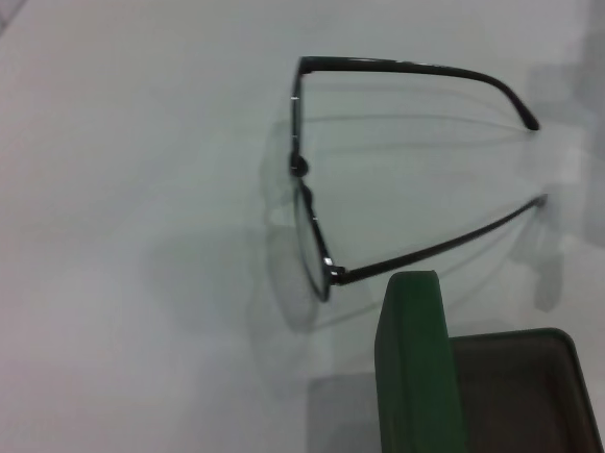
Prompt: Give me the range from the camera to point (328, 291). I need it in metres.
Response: 0.326

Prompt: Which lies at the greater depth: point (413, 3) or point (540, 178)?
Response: point (413, 3)

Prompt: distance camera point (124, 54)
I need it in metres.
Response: 0.431

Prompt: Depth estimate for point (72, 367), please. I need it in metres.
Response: 0.307

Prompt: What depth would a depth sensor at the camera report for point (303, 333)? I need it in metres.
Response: 0.313

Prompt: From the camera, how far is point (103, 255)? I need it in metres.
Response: 0.342

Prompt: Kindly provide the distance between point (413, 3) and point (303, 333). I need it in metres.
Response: 0.263

